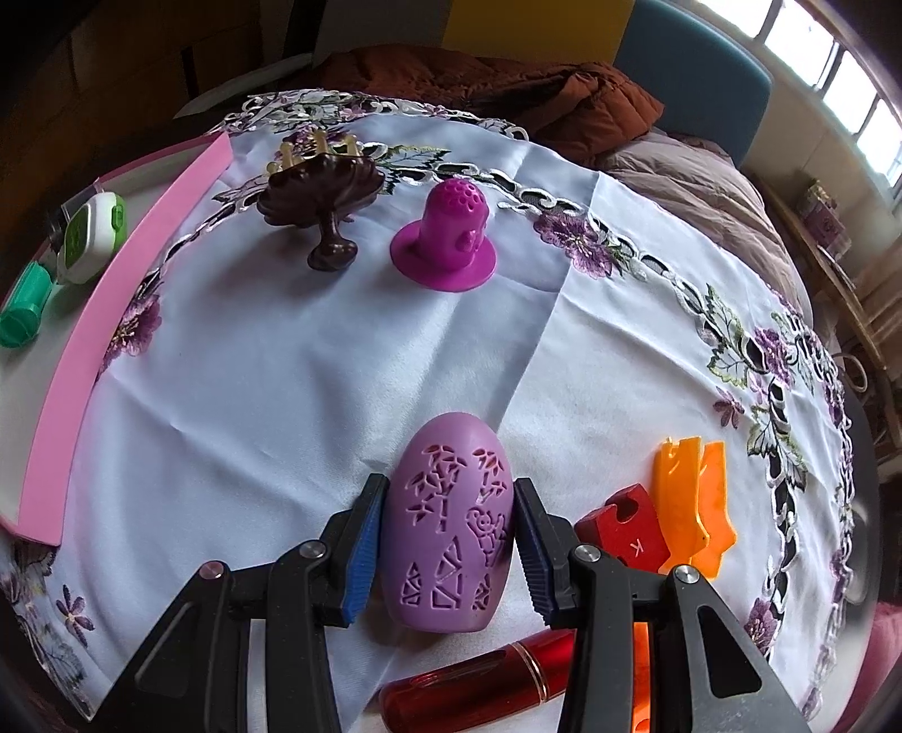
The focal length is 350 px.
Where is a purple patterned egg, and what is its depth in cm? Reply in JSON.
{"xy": [446, 543], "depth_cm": 9.2}
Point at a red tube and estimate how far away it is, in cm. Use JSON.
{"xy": [514, 678], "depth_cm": 7.8}
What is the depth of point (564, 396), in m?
0.149
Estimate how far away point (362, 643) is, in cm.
9.4
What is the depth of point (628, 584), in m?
0.063
